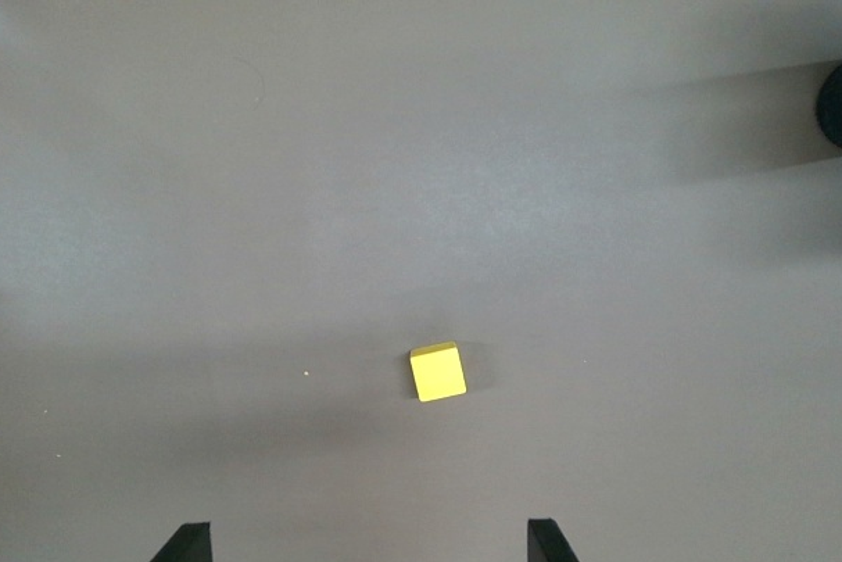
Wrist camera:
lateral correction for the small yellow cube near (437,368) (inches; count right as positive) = +1.9
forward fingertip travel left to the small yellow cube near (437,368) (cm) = 38.8
